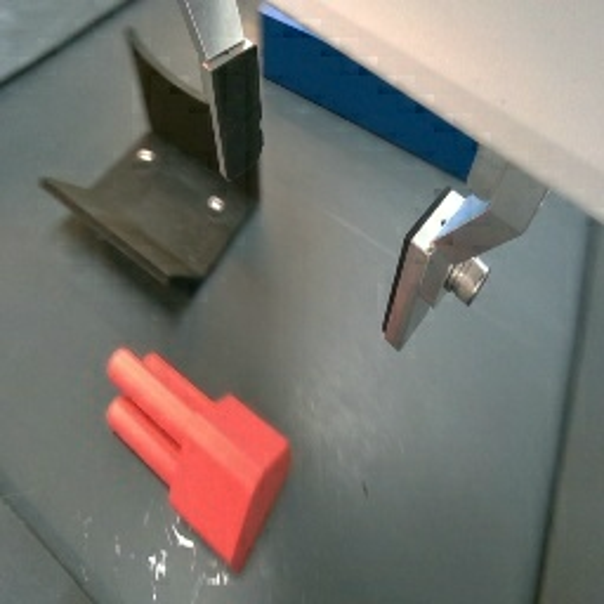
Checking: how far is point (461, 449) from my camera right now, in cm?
23.2 centimeters
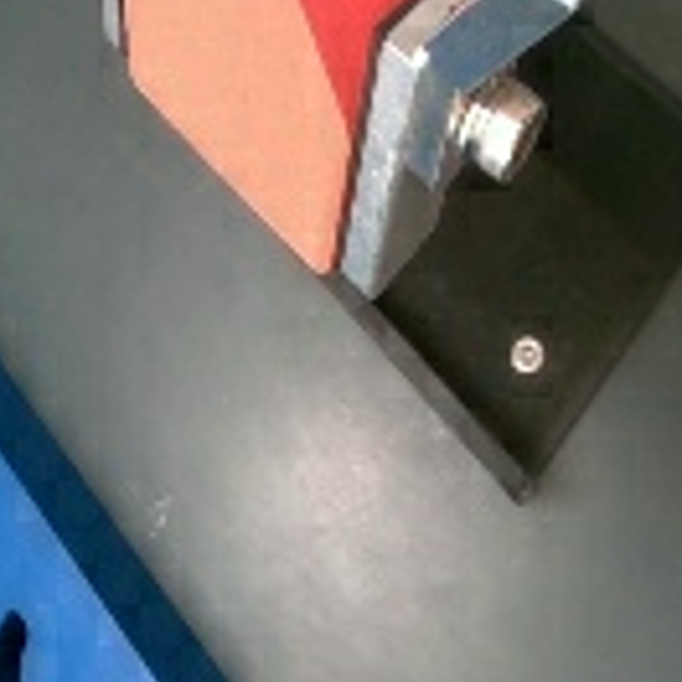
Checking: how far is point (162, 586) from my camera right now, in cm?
33.0 centimeters
